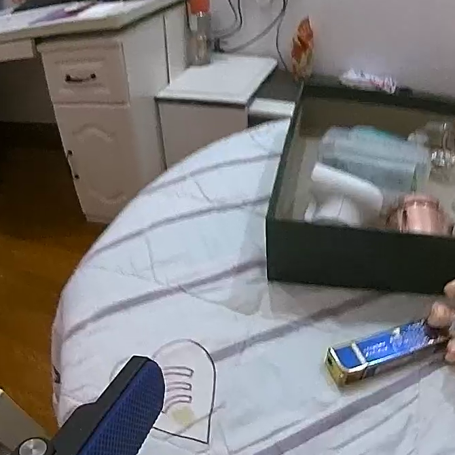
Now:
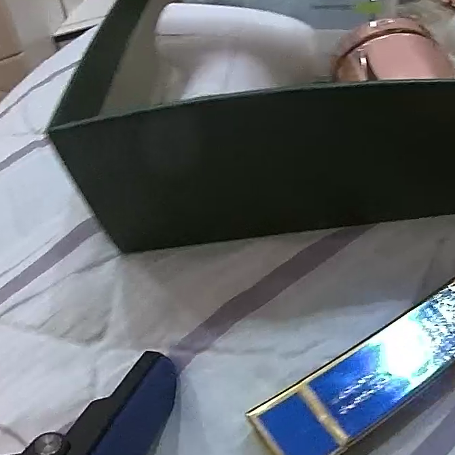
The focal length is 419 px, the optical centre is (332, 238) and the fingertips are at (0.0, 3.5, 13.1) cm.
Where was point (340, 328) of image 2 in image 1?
[370, 329]
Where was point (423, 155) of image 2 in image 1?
[420, 264]
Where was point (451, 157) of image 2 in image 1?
[433, 267]
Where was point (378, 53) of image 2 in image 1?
[410, 213]
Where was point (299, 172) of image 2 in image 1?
[365, 261]
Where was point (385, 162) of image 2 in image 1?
[402, 264]
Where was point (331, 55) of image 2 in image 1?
[388, 207]
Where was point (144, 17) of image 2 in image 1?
[290, 151]
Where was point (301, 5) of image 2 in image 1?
[377, 173]
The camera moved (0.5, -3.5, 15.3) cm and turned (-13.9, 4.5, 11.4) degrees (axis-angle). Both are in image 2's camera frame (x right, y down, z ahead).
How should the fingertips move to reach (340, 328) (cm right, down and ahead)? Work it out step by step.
Same point in image 1: (370, 329)
Lens distortion: small
With the camera's turn undone = (370, 329) rotated by (13.9, -4.5, -11.4) degrees = (343, 221)
Disparity in y = 221 - 328 = -107 px
Pixels from centre = 221 - 238 = -17 px
Depth = (focal length * move down - pixels from centre * move ahead) / disparity = (419 * (-3.5) - (-17) * 15.3) / (-107) = (-1466.5 - (-260.1)) / (-107) = -1206.4 / (-107) = 11.3 cm
Right of the camera = (x - centre x) * depth / focal length = (340 - 332) * 11.3 / 419 = 0.2 cm
Down from the camera = (y - centre y) * depth / focal length = (328 - 238) * 11.3 / 419 = 2.4 cm
Offset = (right, down, depth) - fingertips = (0.2, 2.4, 11.3) - (0.0, 3.5, 13.1) = (0.2, -1.1, -1.8) cm
If I closed now, would that point be between the fingertips? maybe
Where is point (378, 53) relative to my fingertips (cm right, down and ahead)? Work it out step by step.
Same point in image 1: (410, 213)
Lens distortion: too large to triangulate
Estimated depth: about 12.8 cm
Right of the camera: about 1.5 cm
Down from the camera: about -6.1 cm
Offset = (right, down, depth) - fingertips = (1.5, -6.1, 12.8) - (0.0, 3.5, 13.1) = (1.5, -9.6, -0.3) cm
If I closed now, would that point be between the fingertips? no
